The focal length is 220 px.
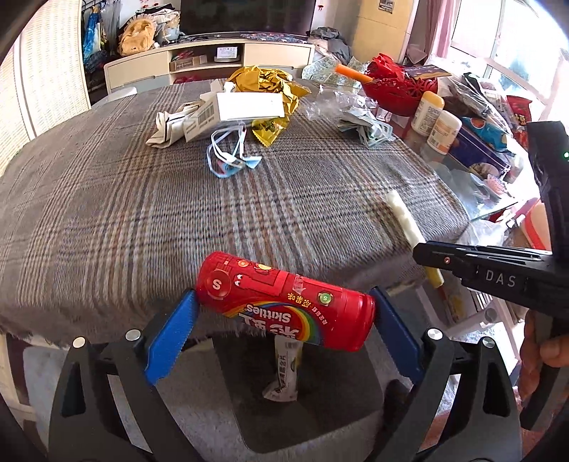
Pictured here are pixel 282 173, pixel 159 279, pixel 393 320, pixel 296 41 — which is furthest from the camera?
pixel 296 41

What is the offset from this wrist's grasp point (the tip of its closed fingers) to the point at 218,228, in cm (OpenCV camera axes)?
(-5.0, -3.5, 3.1)

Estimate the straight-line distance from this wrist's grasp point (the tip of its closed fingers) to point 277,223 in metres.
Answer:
0.056

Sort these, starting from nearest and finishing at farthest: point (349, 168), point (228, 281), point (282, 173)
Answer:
point (228, 281)
point (282, 173)
point (349, 168)

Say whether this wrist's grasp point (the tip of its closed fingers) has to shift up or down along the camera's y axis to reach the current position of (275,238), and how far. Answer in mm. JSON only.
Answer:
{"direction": "up", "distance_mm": 27}

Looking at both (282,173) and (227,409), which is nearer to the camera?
(282,173)

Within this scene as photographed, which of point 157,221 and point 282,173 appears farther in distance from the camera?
point 282,173

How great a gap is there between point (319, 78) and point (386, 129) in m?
1.436

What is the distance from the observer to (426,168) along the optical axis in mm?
267

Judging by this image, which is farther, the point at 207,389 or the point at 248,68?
the point at 207,389

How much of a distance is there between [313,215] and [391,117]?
1.480 ft

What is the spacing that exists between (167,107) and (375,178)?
0.363 metres

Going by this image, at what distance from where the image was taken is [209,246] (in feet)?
0.494

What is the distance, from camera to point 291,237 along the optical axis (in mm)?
164

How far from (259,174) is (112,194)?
0.154 metres

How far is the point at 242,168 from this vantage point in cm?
20.9

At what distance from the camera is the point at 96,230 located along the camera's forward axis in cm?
14.1

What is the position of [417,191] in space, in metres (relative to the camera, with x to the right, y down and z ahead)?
(0.161, -0.045, 0.228)

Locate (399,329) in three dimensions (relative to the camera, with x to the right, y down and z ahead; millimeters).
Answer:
(46, 41, 73)

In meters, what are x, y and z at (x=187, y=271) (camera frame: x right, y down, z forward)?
(-0.065, 0.029, 0.134)

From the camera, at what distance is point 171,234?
151 millimetres

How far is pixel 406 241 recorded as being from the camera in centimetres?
17.9

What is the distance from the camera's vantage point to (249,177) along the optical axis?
202 millimetres

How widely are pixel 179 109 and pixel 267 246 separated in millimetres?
200

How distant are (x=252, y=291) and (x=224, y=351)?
407 mm

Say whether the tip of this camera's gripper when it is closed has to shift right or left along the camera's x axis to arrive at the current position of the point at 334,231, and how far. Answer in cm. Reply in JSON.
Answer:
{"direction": "right", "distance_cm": 4.0}

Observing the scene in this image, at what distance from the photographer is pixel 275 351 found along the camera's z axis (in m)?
0.383
